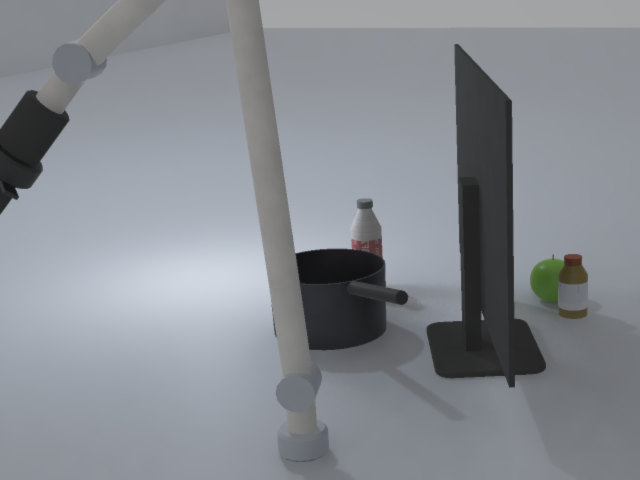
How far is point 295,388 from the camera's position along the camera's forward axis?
1416mm

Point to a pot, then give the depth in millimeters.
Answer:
(344,302), 1788 millimeters

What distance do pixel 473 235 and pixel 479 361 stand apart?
19.6 centimetres

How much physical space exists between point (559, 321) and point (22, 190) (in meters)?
1.757

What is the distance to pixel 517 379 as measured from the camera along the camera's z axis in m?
1.653

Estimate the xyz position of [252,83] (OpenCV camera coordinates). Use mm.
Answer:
(-81, -188, 1318)

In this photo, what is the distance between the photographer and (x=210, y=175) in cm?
312.4

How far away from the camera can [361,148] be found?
3.359 meters

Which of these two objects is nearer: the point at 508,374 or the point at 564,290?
the point at 508,374

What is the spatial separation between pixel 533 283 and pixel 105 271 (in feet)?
2.951

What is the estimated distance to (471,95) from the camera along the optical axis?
1.715m

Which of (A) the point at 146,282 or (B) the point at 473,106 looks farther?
(A) the point at 146,282

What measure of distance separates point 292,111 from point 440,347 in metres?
2.423

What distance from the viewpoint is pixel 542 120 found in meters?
3.618

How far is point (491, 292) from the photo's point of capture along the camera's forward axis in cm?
159.3

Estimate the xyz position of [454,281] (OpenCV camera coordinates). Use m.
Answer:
(0.258, 0.079, 2.106)

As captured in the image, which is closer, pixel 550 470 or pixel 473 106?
pixel 550 470

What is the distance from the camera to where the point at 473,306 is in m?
1.724
